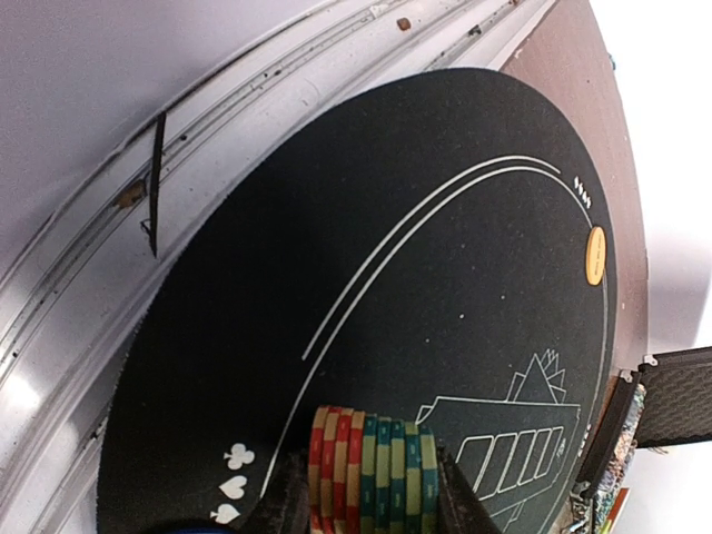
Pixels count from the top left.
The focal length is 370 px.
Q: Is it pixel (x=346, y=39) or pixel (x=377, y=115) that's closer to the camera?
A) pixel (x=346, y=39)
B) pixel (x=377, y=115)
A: B
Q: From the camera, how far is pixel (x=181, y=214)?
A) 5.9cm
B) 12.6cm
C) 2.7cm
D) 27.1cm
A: B
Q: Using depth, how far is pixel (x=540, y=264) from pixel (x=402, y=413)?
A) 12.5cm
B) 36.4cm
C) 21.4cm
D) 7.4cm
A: A
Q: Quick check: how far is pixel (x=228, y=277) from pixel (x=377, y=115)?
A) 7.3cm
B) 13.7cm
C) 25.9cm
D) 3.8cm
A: A
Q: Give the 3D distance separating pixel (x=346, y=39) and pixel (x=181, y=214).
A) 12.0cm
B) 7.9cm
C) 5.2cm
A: A
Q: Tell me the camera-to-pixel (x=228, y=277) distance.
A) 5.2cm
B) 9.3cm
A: B
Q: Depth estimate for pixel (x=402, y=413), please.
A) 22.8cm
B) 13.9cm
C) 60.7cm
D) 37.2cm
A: B
